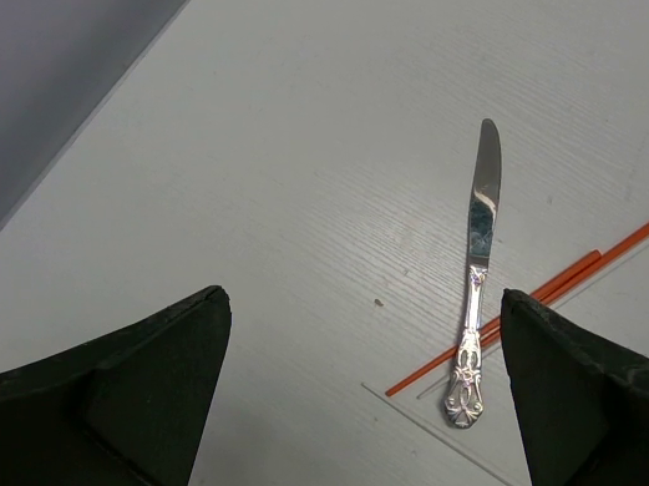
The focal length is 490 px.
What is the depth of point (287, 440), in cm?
32.8
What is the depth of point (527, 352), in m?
0.12
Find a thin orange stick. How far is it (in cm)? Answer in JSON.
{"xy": [593, 257], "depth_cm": 36.7}
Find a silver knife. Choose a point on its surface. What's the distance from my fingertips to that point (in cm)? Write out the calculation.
Where the fingertips would meet: pixel (362, 299), depth ≈ 14.9 cm
Silver knife: pixel (462, 400), depth ≈ 33.5 cm
Forward = object depth − fingertip depth = 33.5 − 14.9 = 18.6 cm
Right of the fingertips ≈ 6.2 cm
Down from the fingertips ≈ 9.1 cm
Distance = √(forward² + right² + down²) = √(18.6² + 6.2² + 9.1²) = 21.6 cm
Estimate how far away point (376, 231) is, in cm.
35.9
